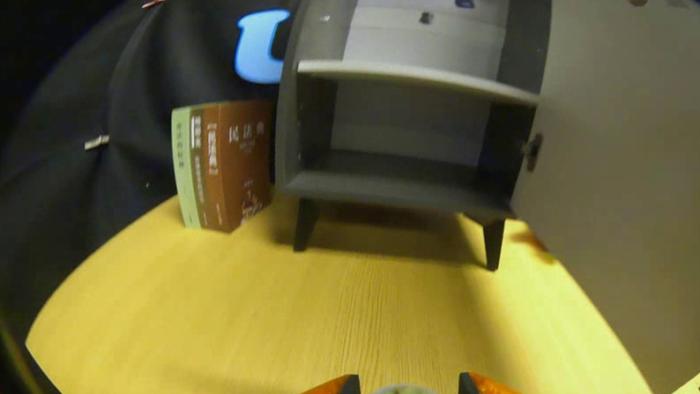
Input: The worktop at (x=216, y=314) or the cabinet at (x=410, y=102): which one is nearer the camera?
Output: The worktop
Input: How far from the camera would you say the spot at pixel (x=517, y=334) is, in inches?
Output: Around 11.0 in
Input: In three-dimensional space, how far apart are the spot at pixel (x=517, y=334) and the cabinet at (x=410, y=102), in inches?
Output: Around 21.6 in
